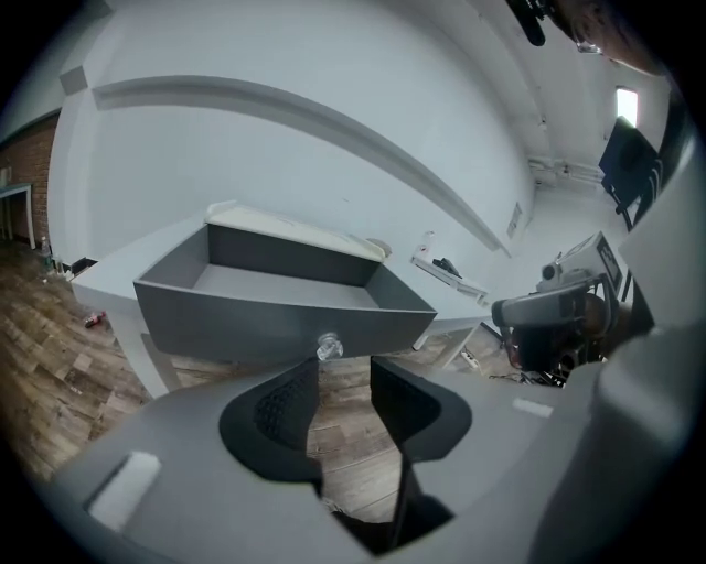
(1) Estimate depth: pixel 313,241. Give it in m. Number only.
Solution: 0.204
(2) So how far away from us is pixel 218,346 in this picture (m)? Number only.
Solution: 0.088
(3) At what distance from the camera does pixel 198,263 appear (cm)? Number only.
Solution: 13.7
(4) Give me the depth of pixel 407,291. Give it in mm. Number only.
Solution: 198
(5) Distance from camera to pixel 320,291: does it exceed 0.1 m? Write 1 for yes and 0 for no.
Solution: 1
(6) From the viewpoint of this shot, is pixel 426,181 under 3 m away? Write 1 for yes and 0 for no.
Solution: 1
